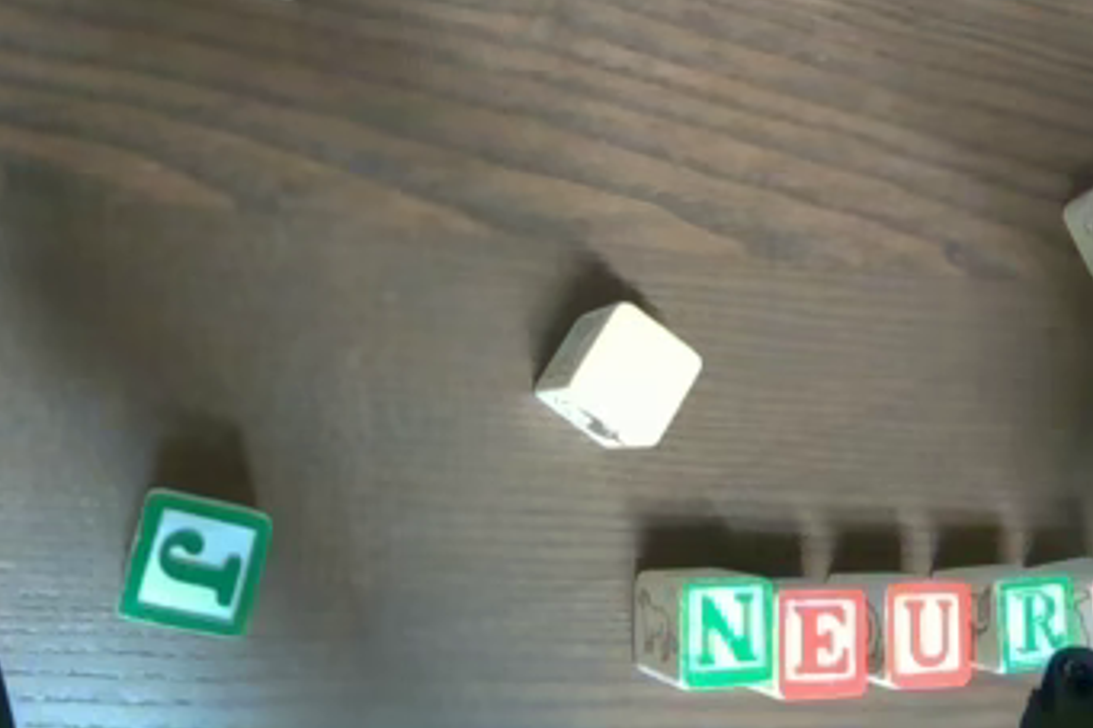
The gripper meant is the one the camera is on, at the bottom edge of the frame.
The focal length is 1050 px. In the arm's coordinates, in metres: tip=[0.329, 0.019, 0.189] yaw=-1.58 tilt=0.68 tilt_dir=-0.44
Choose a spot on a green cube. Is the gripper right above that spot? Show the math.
Green cube: pixel (200, 546)
Where the gripper would land: (266, 566)
Offset right in the picture ≈ -0.019 m
Offset up in the picture ≈ 0.007 m
Picture right, in the arm's axes = (cos(yaw), sin(yaw)) = (cos(-1.58), sin(-1.58)) = (-0.009, -1.000)
Picture up, in the arm's axes = (-sin(yaw), cos(yaw)) = (1.000, -0.009)
Move = offset right × picture right + offset up × picture up = -0.019 × (-0.009, -1.000) + 0.007 × (1.000, -0.009) = (0.007, 0.019) m
New position = tip + move = (0.329, 0.019) + (0.007, 0.019) = (0.336, 0.038) m
Distance to move = √(0.007² + 0.019²) = 0.02025 m
Lined up (within 0.02 m)? 0.02025 ≥ 0.02, so no
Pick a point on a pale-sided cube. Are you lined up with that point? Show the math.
Pale-sided cube: pixel (620, 373)
Where the gripper would land: (266, 566)
Offset right in the picture ≈ 0.090 m
Offset up in the picture ≈ 0.054 m
Picture right, in the arm's axes = (cos(yaw), sin(yaw)) = (cos(-1.58), sin(-1.58)) = (-0.009, -1.000)
Picture up, in the arm's axes = (-sin(yaw), cos(yaw)) = (1.000, -0.009)
Move = offset right × picture right + offset up × picture up = 0.090 × (-0.009, -1.000) + 0.054 × (1.000, -0.009) = (0.053, -0.090) m
New position = tip + move = (0.329, 0.019) + (0.053, -0.090) = (0.382, -0.071) m
Distance to move = √(0.053² + (-0.090)²) = 0.104 m
Lined up (within 0.02 m)? 0.104 ≥ 0.02, so no
